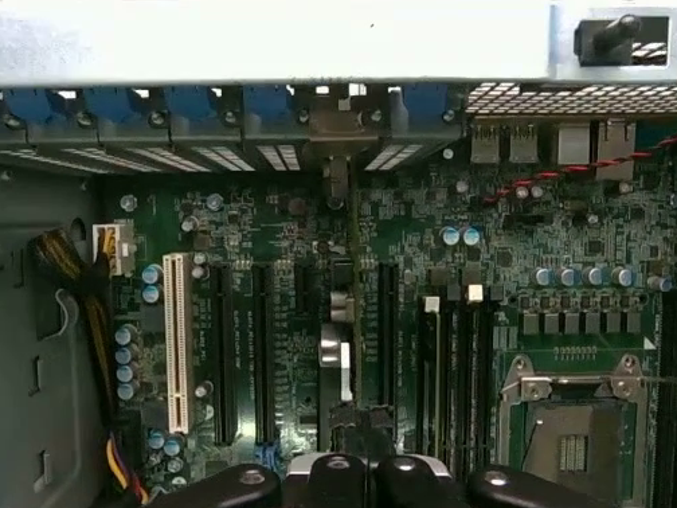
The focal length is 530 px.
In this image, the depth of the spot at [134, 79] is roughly 10.6 centimetres.
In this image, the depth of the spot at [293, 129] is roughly 14.9 centimetres.
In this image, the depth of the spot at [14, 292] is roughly 18.7 centimetres.
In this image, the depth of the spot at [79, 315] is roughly 23.8 centimetres.
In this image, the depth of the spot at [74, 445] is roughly 23.0 centimetres.
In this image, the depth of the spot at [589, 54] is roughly 11.0 centimetres.
